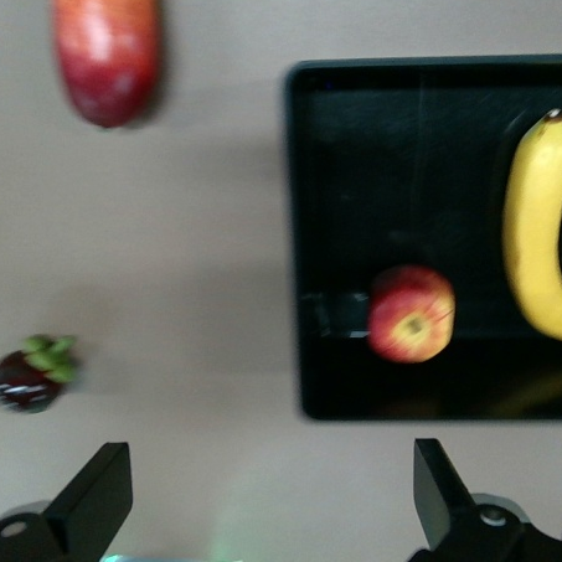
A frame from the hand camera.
[request] If one person said the round red-yellow fruit near (x=413, y=300) is left of the banana and another said the banana is left of the round red-yellow fruit near (x=413, y=300), which claim would be right, the second claim or the first claim?
[reply] The first claim
[request] From the camera's view, the space between the banana and the round red-yellow fruit near (x=413, y=300) lies on which side of the round red-yellow fruit near (x=413, y=300), left or right?
[reply] Right
[request] If this photo were rotated 360 degrees, which side would the box near (x=402, y=145) be on, left or right?
[reply] Right
